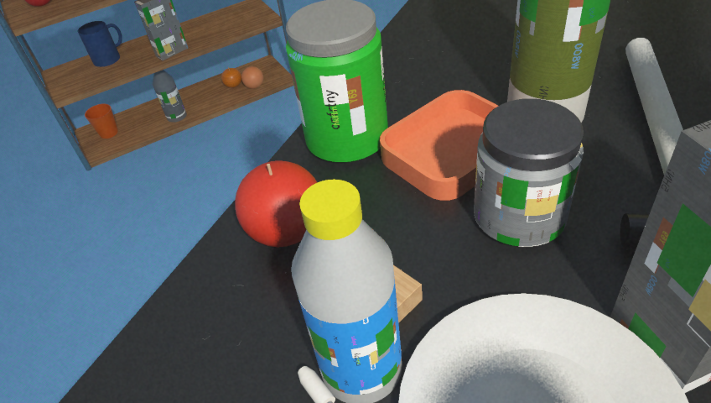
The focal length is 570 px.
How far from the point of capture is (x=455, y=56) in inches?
26.15

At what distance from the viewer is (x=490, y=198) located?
43.3 cm

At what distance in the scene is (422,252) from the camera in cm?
46.4

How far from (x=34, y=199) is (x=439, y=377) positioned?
1683 millimetres

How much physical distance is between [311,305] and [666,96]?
41.9 cm

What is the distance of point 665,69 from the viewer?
0.605 meters

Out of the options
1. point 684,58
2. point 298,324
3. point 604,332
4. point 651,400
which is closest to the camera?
point 651,400

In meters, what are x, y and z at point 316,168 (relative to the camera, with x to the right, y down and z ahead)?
(-0.038, -0.032, 0.550)

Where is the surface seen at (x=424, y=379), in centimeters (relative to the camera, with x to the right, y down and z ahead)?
(4.5, 11.7, 37.2)

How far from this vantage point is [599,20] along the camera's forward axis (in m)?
0.475

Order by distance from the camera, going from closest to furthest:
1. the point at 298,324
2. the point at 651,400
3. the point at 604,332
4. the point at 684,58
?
the point at 651,400 < the point at 604,332 < the point at 298,324 < the point at 684,58

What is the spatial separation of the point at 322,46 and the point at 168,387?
0.931ft

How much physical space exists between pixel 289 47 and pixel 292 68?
0.70 inches

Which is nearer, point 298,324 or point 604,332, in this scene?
point 604,332

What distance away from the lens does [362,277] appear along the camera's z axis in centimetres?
29.4

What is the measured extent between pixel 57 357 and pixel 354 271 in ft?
4.151

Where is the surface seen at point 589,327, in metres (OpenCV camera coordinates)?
(0.160, 0.086, 0.387)

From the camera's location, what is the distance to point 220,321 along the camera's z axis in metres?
0.437

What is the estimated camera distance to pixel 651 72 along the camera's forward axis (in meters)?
0.561

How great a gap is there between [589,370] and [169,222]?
1.379m

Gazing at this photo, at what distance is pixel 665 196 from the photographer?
0.311 metres

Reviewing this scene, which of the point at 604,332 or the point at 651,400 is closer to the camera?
the point at 651,400
